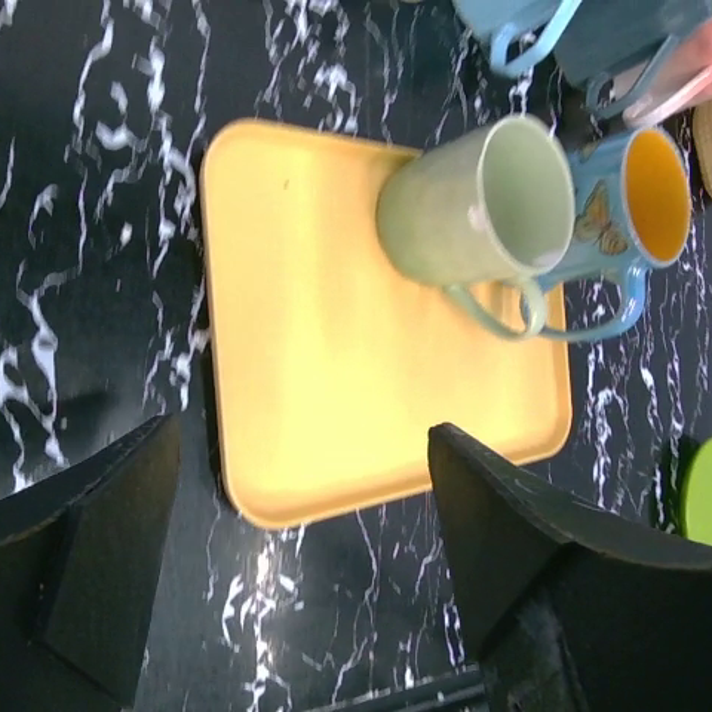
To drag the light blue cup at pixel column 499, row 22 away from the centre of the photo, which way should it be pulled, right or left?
right
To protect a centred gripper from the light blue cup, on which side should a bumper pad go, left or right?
right
